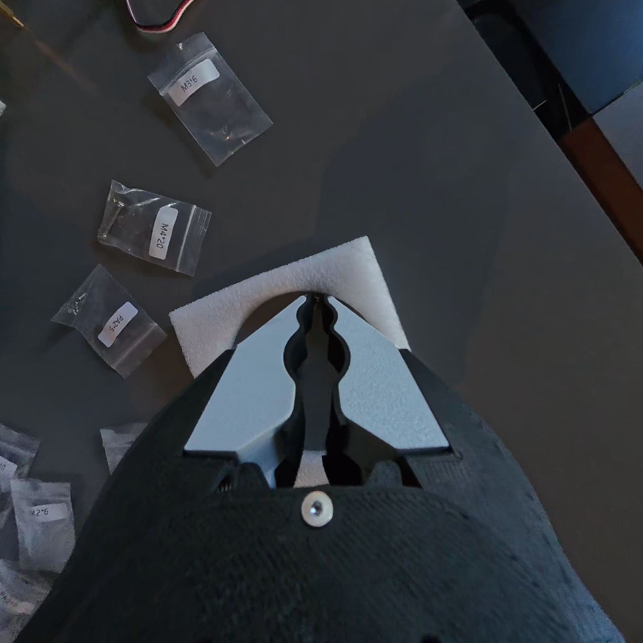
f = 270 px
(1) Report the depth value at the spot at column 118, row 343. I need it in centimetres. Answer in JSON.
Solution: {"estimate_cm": 16.4}
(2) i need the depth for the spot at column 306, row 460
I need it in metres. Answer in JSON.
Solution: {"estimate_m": 0.149}
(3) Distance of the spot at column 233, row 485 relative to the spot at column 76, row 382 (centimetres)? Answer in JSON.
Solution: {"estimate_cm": 17.1}
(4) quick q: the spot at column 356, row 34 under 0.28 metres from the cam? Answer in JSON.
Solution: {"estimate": true}
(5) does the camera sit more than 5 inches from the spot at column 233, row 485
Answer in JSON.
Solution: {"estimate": false}
